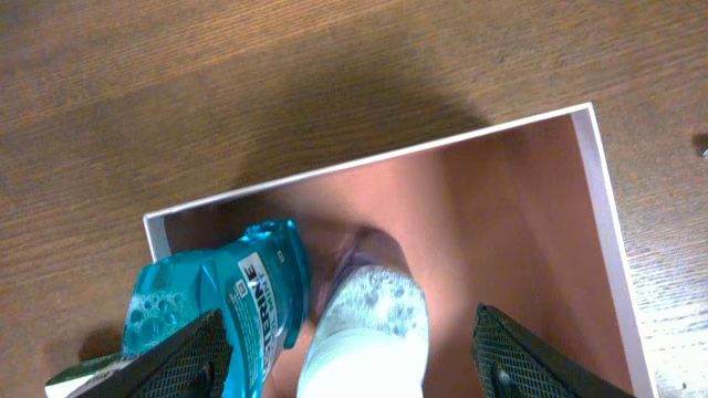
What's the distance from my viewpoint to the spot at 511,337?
7.6 cm
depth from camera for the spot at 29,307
25.5 cm
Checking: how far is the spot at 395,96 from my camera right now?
23.6 cm
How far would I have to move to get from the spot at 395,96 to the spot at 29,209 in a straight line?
26.8 cm
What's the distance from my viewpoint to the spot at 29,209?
25.1 cm
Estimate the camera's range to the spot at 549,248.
21.2 cm
